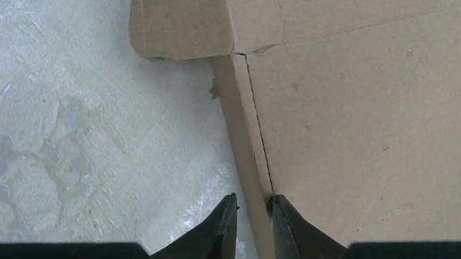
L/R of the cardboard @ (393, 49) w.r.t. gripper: right
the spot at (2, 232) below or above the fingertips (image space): below
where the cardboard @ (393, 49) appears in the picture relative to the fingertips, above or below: above
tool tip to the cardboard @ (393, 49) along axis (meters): 0.044
